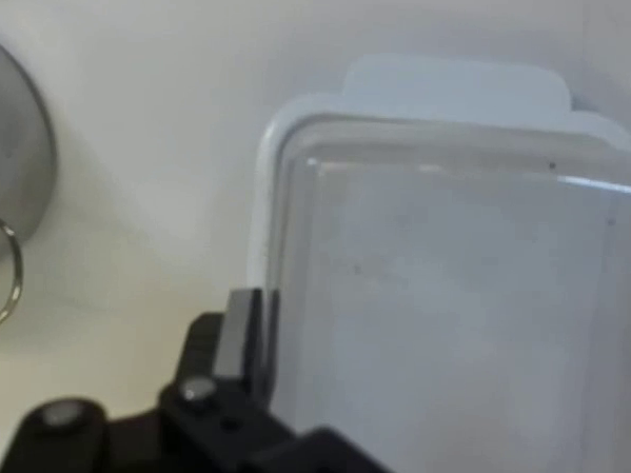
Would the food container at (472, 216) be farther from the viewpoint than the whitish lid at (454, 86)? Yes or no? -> no
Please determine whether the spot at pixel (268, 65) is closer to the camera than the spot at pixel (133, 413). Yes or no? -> yes
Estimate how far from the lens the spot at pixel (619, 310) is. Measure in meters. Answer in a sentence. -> The spot at pixel (619, 310) is at a depth of 0.168 meters.
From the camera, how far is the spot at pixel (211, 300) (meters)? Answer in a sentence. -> Seen from the camera, the spot at pixel (211, 300) lies at a depth of 0.271 meters.
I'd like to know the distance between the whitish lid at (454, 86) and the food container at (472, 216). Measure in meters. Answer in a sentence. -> The vector from the whitish lid at (454, 86) to the food container at (472, 216) has a length of 0.058 meters.
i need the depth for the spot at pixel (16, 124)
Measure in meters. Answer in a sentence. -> The spot at pixel (16, 124) lies at roughly 0.240 meters from the camera.
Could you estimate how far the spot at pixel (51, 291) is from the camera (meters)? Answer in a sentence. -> Along the camera's viewing axis, the spot at pixel (51, 291) is 0.285 meters out.
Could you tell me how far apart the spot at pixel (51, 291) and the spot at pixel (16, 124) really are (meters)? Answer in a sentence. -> The actual distance between the spot at pixel (51, 291) and the spot at pixel (16, 124) is close to 0.071 meters.
